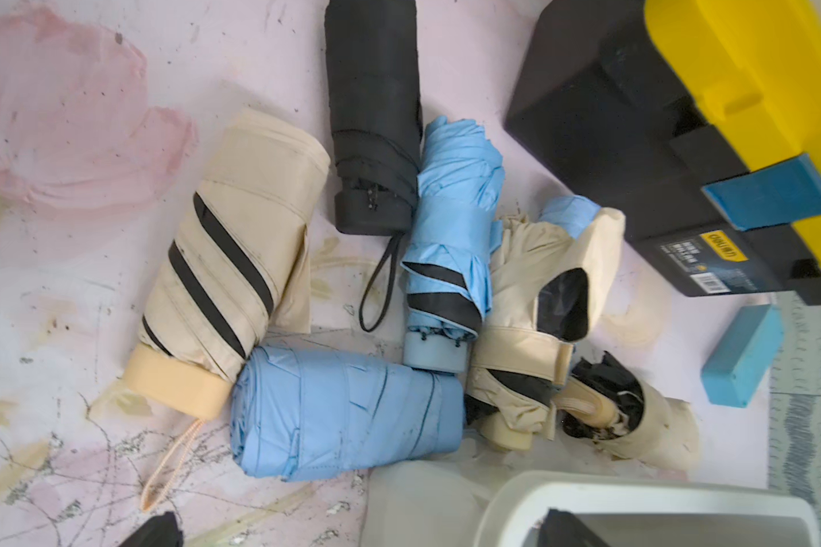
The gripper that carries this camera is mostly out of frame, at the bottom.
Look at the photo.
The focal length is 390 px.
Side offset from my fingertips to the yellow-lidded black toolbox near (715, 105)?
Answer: I'd say 23.3 cm right.
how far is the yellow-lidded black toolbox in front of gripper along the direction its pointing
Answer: 22.2 cm from the fingertips.
